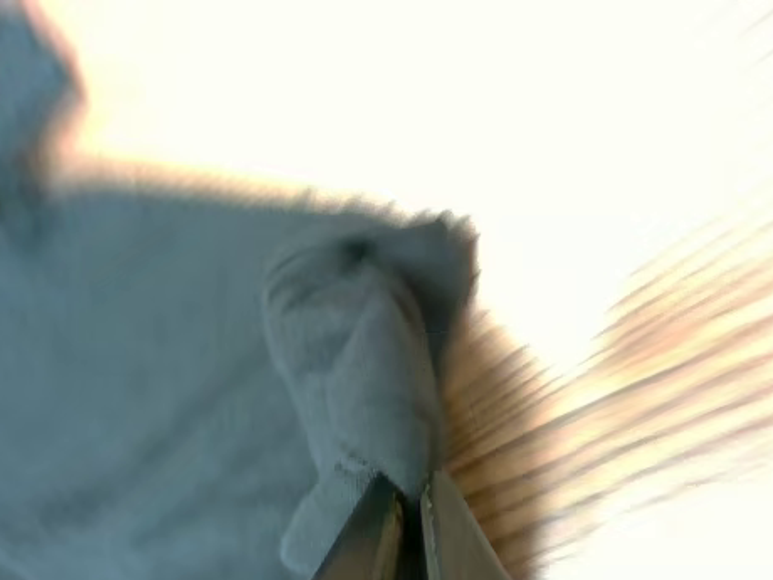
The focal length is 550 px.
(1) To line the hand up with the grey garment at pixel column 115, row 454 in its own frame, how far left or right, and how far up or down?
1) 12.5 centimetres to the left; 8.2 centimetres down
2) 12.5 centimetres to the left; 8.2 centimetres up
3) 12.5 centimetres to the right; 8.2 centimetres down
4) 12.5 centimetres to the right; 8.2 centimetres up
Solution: 1) 12.5 centimetres to the left; 8.2 centimetres down
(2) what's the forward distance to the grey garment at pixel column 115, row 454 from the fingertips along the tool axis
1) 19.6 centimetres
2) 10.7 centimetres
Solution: 2) 10.7 centimetres
